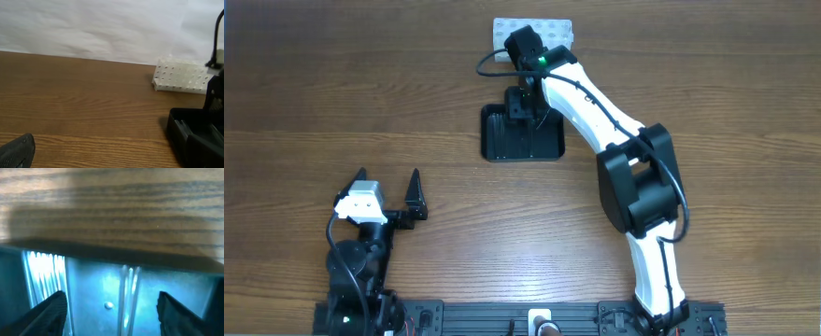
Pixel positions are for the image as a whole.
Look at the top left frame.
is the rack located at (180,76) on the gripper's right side Yes
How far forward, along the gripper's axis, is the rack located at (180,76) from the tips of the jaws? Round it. 36 cm
